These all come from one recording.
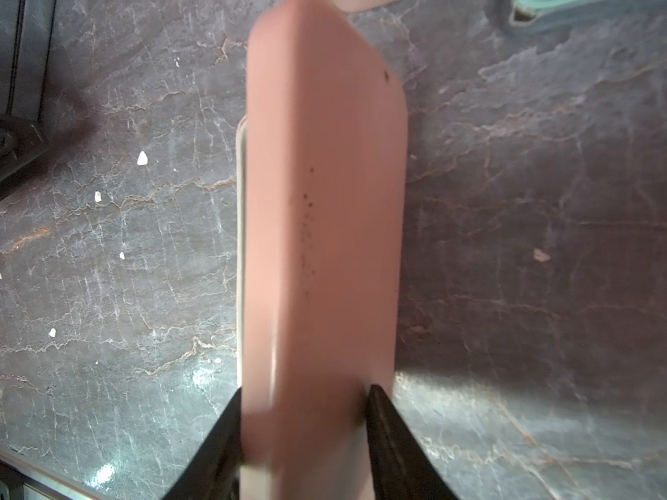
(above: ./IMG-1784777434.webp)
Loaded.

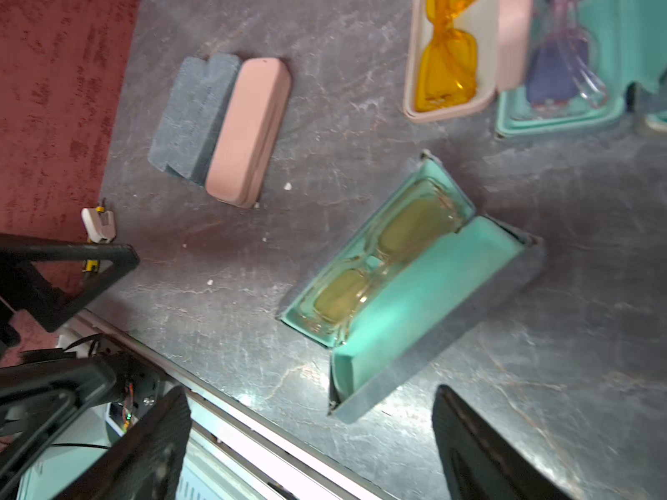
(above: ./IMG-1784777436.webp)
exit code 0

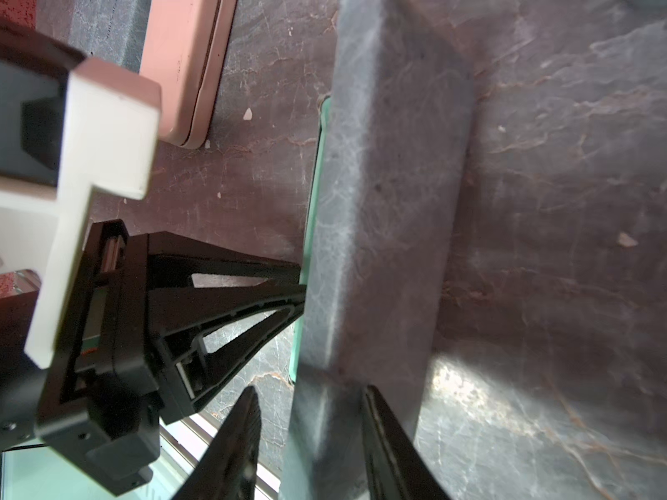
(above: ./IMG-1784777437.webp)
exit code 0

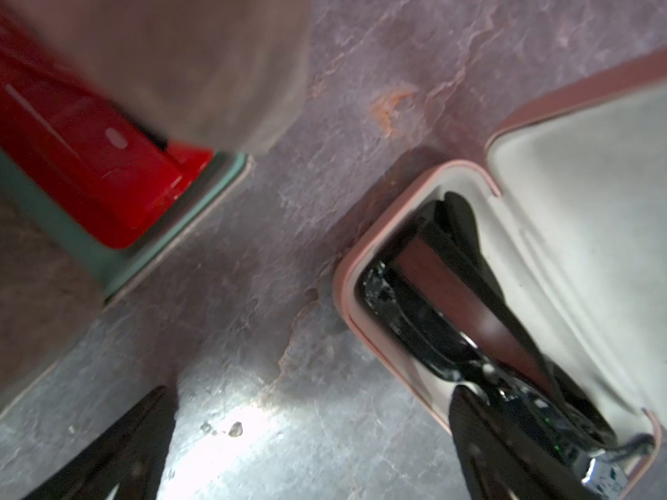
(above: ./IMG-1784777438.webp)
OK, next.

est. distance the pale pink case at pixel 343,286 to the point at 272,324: 3 cm
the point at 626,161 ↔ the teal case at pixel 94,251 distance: 14 cm
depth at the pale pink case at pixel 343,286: 9 cm
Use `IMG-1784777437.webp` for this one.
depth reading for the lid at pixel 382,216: 10 cm
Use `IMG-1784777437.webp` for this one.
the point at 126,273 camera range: 11 cm
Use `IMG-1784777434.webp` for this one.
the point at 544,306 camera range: 12 cm
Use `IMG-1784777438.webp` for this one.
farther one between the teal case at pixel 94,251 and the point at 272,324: the point at 272,324
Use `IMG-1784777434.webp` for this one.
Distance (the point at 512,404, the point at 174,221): 20 cm
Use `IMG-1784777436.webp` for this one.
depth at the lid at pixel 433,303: 22 cm
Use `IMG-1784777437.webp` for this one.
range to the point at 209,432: 24 cm
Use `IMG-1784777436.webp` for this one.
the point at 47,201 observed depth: 52 cm
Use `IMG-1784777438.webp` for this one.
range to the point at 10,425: 8 cm
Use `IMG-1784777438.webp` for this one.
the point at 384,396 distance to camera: 12 cm
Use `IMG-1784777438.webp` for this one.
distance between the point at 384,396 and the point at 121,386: 10 cm
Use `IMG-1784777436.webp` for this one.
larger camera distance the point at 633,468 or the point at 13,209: the point at 13,209
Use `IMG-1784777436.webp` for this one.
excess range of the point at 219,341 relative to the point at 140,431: 27 cm
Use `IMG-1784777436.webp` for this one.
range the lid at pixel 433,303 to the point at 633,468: 13 cm
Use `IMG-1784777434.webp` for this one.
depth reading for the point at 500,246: 12 cm
